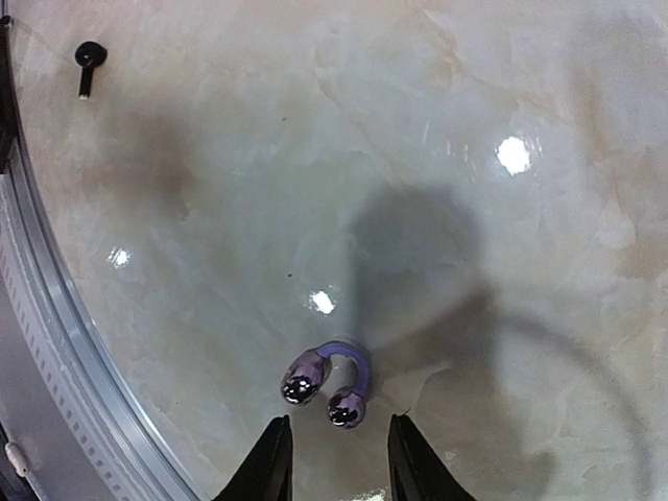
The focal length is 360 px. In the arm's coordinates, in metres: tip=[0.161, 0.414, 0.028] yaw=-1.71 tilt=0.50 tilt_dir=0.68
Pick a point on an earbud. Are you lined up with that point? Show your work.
Earbud: at (309, 371)
Where the gripper would land: (350, 417)
Gap right in the image ≈ -0.012 m
Gap up in the image ≈ 0.015 m
Image right, in the arm's axes = (cos(yaw), sin(yaw)) = (cos(-1.71), sin(-1.71)) = (-0.139, -0.990)
Image up, in the arm's axes = (-sin(yaw), cos(yaw)) = (0.990, -0.139)
Move = gap right × image right + gap up × image up = -0.012 × (-0.139, -0.990) + 0.015 × (0.990, -0.139) = (0.017, 0.010) m
Goal = tip + move = (0.161, 0.414) + (0.017, 0.010) = (0.178, 0.424) m
Distance to move = √(0.017² + 0.010²) = 0.01972 m
Lined up (within 0.02 m)? 0.01972 < 0.02, so yes
